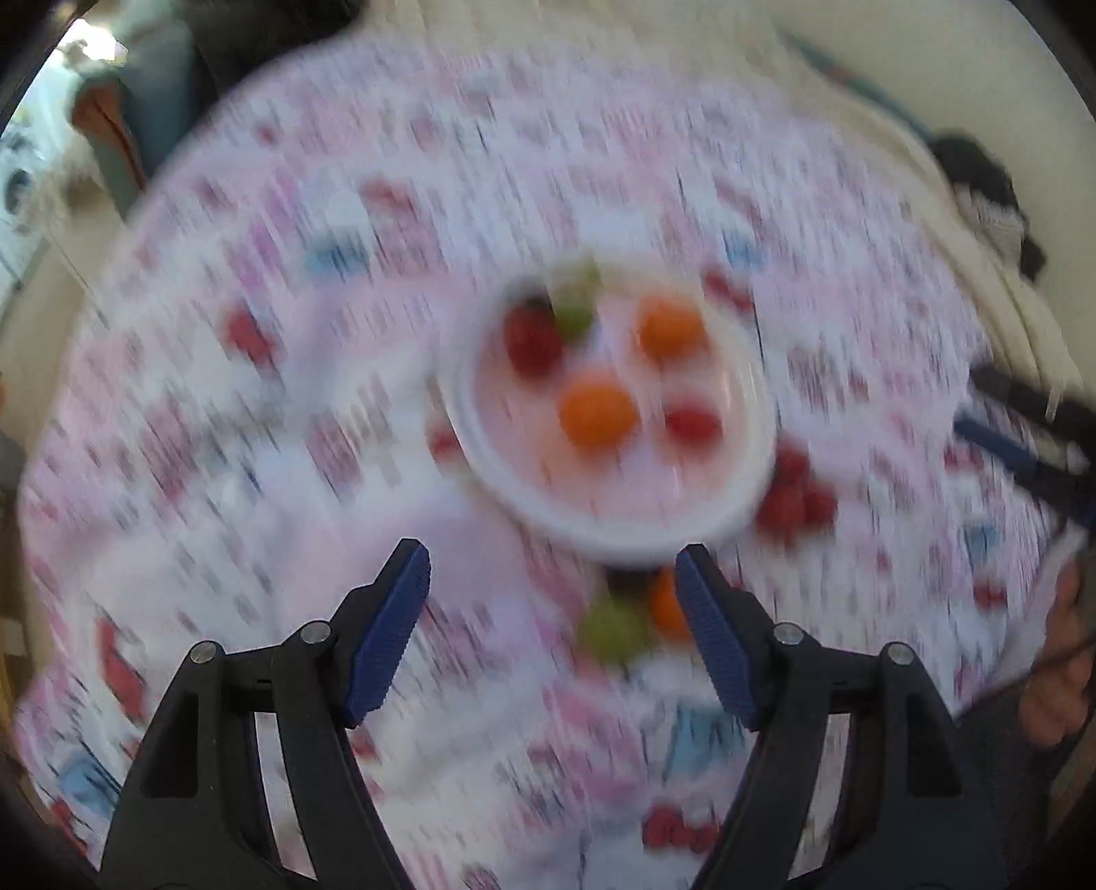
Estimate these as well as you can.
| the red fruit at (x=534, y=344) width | 29 mm |
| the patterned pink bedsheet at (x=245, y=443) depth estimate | 182 mm |
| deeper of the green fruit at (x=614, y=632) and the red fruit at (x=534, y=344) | The red fruit |
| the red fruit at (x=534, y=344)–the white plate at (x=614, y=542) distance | 106 mm |
